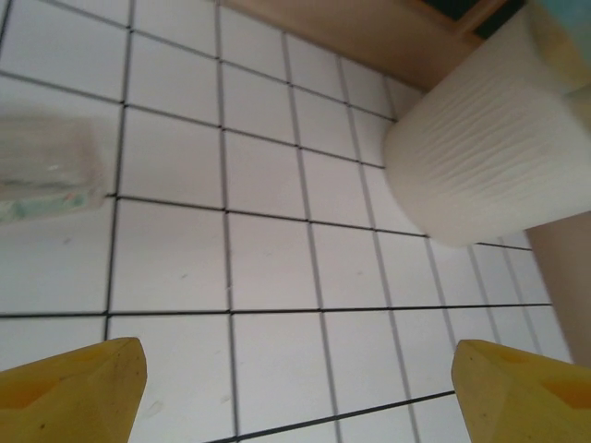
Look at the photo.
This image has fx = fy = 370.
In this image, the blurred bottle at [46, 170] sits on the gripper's left.
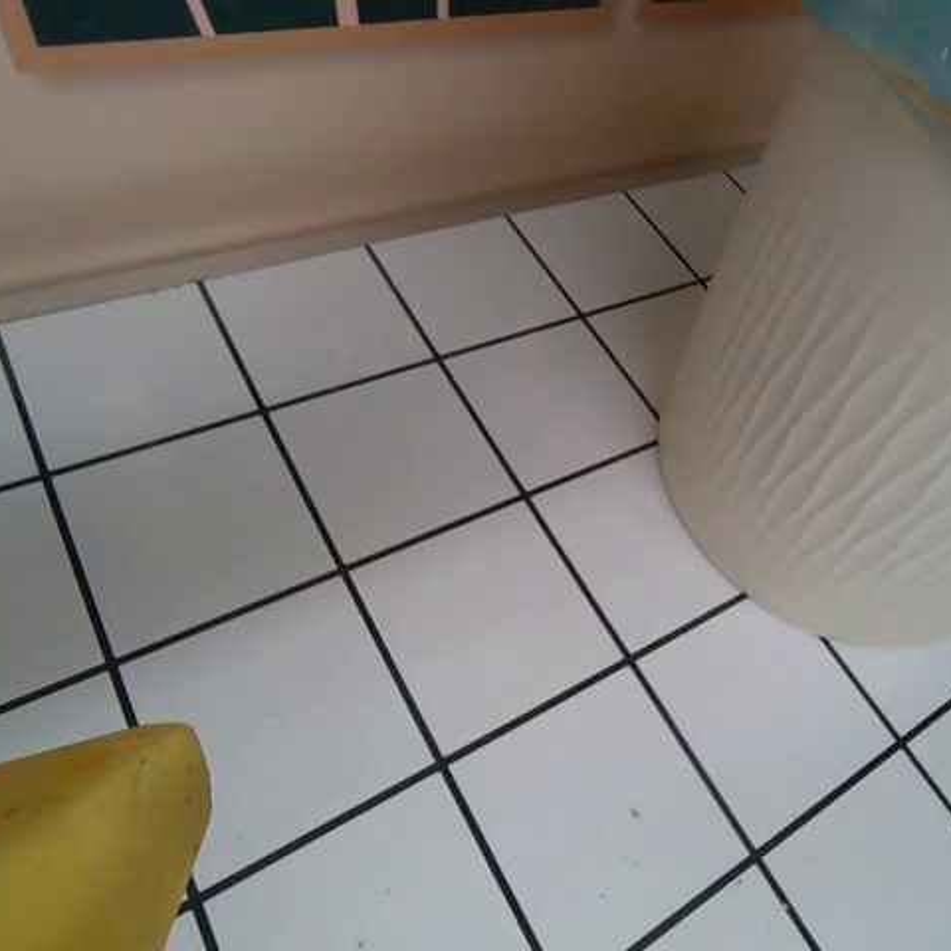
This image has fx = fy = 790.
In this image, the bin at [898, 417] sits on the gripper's right.
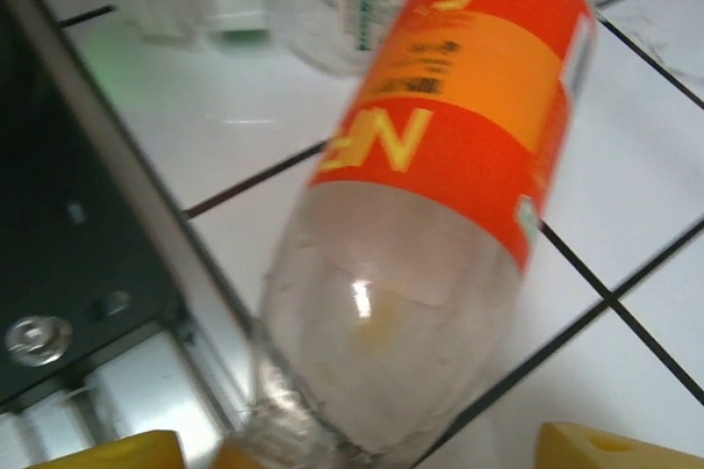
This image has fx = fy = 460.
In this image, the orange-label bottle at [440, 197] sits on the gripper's right.
